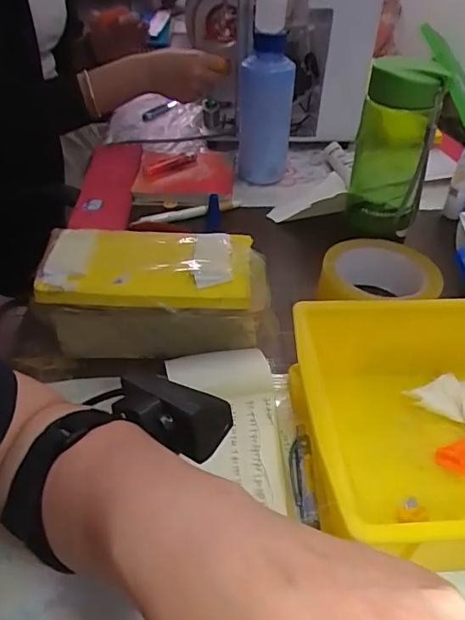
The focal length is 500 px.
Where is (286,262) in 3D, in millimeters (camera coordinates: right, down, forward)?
(60, -54, 556)

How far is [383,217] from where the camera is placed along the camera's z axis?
1.650 feet

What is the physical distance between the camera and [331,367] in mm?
399

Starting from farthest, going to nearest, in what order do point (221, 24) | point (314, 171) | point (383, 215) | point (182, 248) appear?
point (221, 24)
point (314, 171)
point (383, 215)
point (182, 248)

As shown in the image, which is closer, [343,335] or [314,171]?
[343,335]

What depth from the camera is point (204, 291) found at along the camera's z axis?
0.356 m

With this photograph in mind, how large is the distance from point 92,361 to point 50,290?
0.084 m

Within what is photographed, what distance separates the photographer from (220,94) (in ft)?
2.655

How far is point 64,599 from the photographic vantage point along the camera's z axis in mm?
282

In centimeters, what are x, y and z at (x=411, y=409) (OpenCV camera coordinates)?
(13.5, 7.5, 37.4)

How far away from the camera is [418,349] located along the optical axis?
398 mm

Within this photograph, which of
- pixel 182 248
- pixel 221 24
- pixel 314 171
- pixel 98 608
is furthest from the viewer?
pixel 221 24

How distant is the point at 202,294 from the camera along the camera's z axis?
1.165ft

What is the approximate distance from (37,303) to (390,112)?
349mm

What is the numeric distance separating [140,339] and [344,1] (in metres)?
0.500

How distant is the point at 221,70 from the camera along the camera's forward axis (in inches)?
28.57

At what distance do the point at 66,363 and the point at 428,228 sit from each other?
18.57 inches

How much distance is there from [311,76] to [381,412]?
1.872ft

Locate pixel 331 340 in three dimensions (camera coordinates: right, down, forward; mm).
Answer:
(76, 23, 381)

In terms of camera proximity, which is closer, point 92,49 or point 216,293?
point 216,293

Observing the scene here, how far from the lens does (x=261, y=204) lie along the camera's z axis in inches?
26.10

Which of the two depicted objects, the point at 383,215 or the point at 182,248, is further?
the point at 383,215

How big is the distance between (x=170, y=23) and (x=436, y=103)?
1274mm
